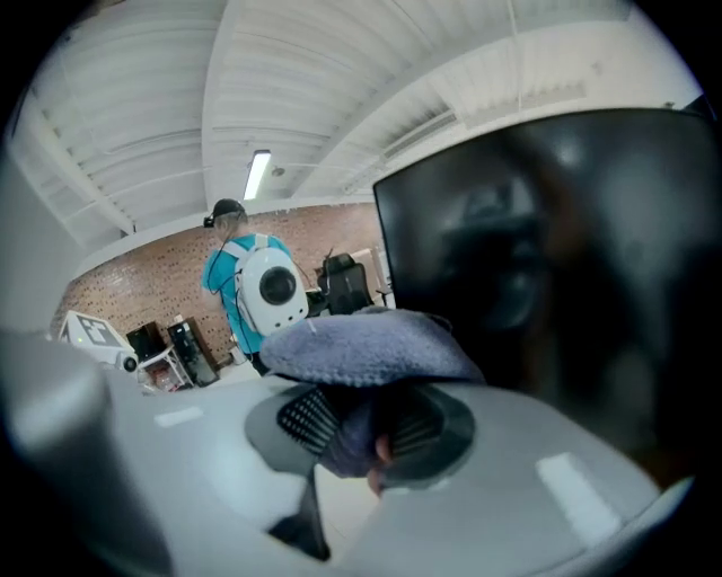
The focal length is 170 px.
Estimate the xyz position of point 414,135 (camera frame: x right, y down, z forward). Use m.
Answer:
(0.824, -2.341, 2.166)

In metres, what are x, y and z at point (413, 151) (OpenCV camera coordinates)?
(0.885, -2.295, 2.501)

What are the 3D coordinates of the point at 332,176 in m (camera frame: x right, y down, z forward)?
(-0.683, -2.326, 3.372)

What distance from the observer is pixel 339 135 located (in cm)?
195.8

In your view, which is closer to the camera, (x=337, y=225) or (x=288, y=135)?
(x=288, y=135)

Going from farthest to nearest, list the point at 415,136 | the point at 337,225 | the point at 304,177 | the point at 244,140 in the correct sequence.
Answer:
the point at 337,225, the point at 304,177, the point at 415,136, the point at 244,140

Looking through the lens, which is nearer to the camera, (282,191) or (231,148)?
(231,148)

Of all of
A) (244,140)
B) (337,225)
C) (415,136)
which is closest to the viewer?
(244,140)

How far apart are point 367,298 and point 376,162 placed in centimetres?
300.9

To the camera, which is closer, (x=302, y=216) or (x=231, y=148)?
(x=231, y=148)

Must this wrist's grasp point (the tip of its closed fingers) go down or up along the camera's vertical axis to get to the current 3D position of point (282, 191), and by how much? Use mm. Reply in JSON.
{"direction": "up", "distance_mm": 2025}

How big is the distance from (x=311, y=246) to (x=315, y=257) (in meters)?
0.268

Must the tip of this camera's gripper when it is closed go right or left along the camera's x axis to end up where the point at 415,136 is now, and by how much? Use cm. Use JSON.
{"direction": "right", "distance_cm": 84.8}

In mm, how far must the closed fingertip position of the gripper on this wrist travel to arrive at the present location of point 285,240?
3711

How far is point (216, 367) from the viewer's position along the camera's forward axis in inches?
90.52

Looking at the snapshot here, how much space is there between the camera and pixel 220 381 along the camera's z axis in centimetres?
202.5

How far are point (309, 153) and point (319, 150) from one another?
179 mm

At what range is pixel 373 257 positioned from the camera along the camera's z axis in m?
3.231

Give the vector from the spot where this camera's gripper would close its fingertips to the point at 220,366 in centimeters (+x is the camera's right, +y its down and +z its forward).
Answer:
(-267.6, 155.7, 233.0)

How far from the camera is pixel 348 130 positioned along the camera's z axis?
1.834 meters

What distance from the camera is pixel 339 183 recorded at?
3.855 m

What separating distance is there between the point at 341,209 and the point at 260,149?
8.796ft

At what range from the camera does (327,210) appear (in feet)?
13.221

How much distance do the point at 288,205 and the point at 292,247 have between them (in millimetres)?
953

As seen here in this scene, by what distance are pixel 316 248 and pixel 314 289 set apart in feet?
3.100

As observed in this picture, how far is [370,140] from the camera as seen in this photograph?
240.8cm

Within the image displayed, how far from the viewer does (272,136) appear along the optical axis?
5.320 feet
